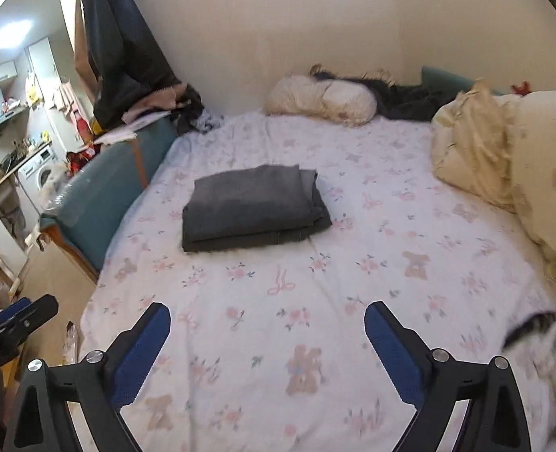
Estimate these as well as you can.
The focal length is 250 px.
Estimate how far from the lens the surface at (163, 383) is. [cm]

~28.7 cm

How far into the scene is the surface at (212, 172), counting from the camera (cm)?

~76.6 cm

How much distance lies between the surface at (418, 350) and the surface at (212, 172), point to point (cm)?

~77.5 cm

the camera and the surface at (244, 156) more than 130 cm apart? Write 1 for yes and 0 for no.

0

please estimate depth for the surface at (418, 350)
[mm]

~69 mm

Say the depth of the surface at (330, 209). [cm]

~52.1 cm

